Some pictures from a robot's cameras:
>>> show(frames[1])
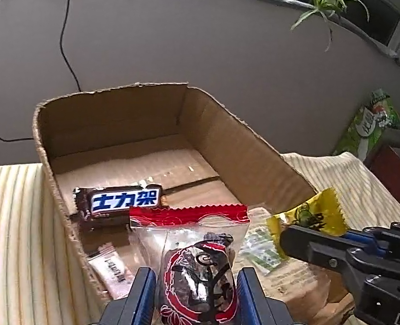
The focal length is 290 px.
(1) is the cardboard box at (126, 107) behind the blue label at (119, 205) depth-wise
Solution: yes
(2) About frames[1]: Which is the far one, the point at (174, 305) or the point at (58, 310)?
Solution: the point at (58, 310)
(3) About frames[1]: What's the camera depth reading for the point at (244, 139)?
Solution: approx. 272 mm
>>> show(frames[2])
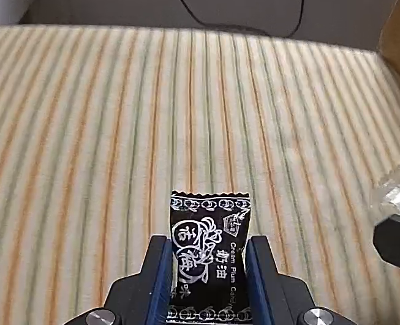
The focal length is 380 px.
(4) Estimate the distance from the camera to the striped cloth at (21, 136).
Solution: approx. 175 mm
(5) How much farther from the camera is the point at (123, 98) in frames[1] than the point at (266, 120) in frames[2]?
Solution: 76 mm
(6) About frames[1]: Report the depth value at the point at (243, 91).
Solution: approx. 655 mm
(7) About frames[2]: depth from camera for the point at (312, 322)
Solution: approx. 77 mm
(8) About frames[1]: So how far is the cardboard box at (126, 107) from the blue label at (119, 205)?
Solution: approx. 115 mm
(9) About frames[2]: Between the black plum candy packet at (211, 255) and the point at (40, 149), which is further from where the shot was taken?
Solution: the point at (40, 149)
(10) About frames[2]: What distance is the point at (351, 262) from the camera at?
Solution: approx. 153 mm
